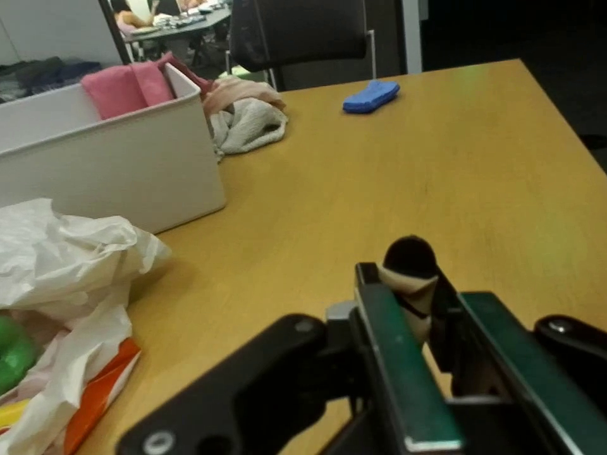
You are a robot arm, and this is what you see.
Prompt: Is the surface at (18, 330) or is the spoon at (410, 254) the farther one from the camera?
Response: The surface at (18, 330).

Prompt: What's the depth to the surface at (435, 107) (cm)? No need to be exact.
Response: About 79 cm.

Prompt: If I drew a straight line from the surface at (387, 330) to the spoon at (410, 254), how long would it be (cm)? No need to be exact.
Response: Best guess: 4 cm.

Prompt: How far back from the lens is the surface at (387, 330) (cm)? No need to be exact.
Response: Its depth is about 11 cm.

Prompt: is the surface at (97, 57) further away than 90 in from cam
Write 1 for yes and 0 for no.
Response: 1

